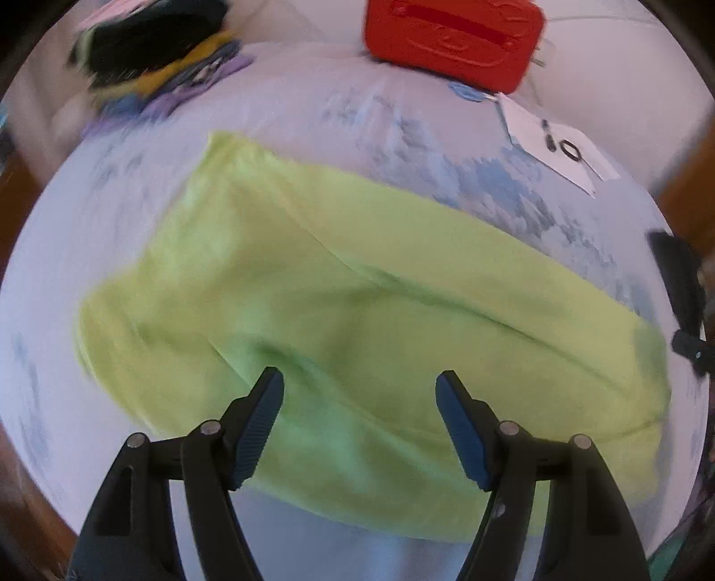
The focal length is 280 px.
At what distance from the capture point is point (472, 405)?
84 millimetres

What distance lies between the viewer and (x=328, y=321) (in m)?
0.17

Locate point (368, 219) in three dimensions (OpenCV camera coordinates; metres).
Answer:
(0.009, -0.058, 0.199)

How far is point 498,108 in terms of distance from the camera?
33.8 centimetres

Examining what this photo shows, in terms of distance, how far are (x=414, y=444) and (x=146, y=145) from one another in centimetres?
42.5

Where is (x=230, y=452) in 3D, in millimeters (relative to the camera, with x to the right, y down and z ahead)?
(-35, 44, 62)

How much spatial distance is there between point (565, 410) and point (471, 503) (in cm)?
10.3

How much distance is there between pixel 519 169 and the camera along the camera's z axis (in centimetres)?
26.1

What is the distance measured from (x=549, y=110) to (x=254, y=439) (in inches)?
34.49

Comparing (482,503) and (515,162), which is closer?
(482,503)

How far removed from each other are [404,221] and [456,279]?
6.0cm

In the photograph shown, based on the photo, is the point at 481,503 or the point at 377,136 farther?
the point at 377,136

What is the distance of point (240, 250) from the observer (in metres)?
0.18

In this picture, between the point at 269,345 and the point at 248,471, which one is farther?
the point at 269,345

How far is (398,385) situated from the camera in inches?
6.07

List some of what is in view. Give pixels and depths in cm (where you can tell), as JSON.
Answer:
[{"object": "lime-green garment", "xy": [357, 313], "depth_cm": 17.0}, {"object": "red plastic case", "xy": [454, 33]}]

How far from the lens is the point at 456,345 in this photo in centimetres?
16.7

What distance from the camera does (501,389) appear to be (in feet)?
0.52
